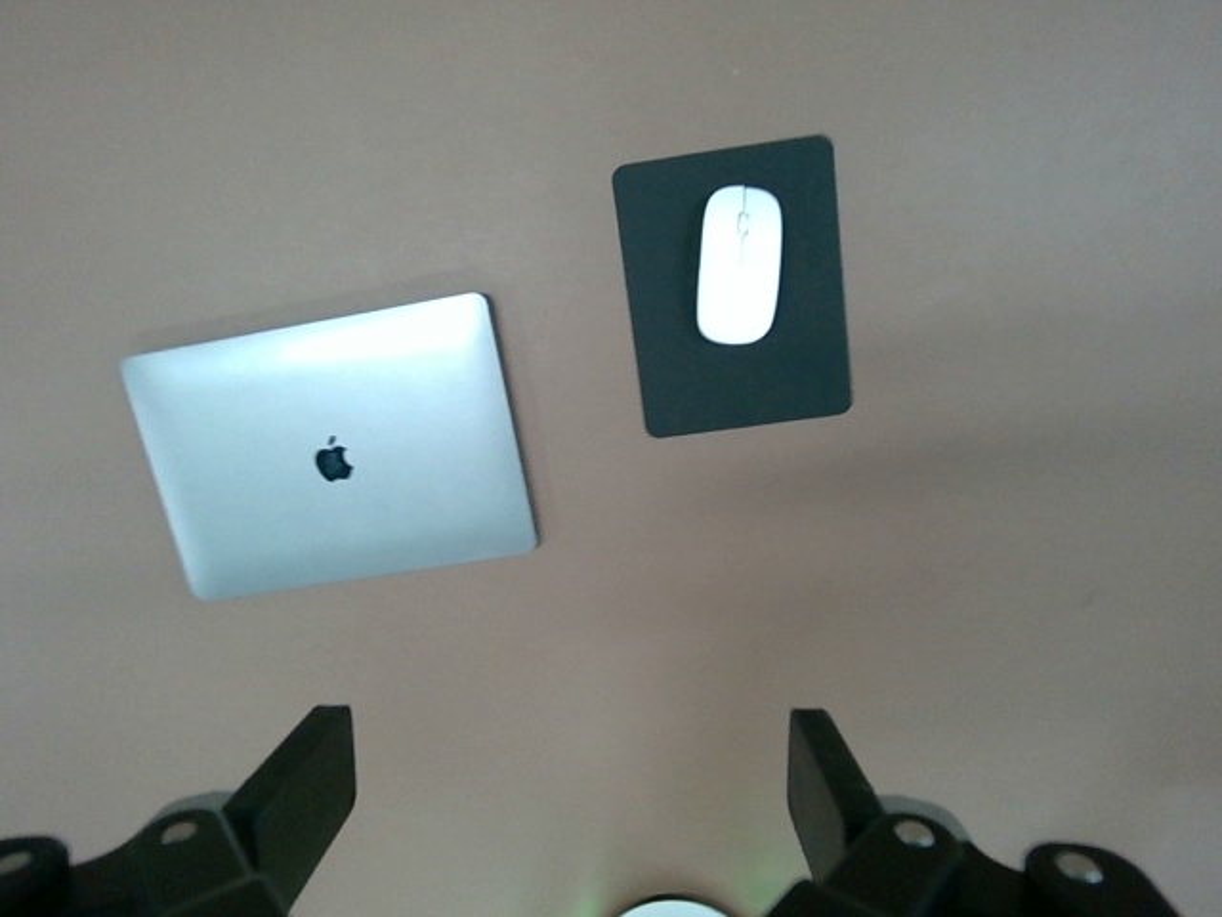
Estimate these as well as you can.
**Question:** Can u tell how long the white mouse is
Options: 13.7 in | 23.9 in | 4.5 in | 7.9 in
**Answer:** 4.5 in

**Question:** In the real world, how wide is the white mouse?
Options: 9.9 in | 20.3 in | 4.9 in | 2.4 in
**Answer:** 2.4 in

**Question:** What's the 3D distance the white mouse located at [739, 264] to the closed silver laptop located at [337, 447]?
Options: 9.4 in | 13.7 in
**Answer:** 13.7 in

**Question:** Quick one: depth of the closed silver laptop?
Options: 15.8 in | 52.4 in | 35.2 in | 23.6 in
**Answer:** 23.6 in

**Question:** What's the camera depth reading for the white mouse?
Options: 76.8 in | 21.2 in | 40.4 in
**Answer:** 21.2 in

